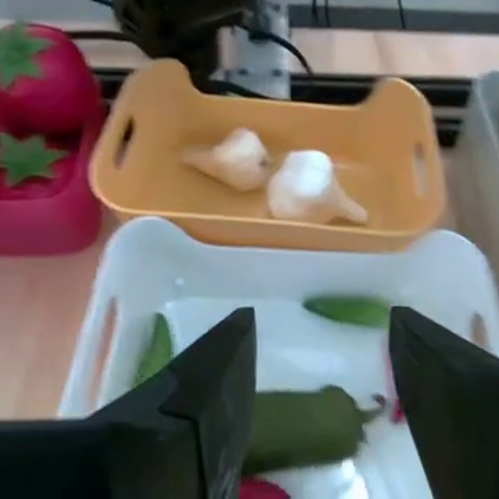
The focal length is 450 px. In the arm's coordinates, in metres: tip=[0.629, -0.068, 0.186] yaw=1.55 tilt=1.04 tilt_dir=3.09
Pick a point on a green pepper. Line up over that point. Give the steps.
Green pepper: at (304, 424)
Where the gripper would land: (285, 485)
Gap right in the picture ≈ 0.008 m
Gap up in the picture ≈ 0.022 m
Picture right, in the arm's axes = (cos(yaw), sin(yaw)) = (cos(1.55), sin(1.55)) = (0.021, 1.000)
Picture up, in the arm's axes = (-sin(yaw), cos(yaw)) = (-1.000, 0.021)
Move = gap right * picture right + gap up * picture up = 0.008 * (0.021, 1.000) + 0.022 * (-1.000, 0.021) = (-0.022, 0.008) m
Goal = tip + move = (0.629, -0.068) + (-0.022, 0.008) = (0.607, -0.060) m
Distance to move = sqrt((-0.022)^2 + 0.008^2) = 0.023 m
Lined up before the move (within 0.02 m)? 0.023 >= 0.02, so no
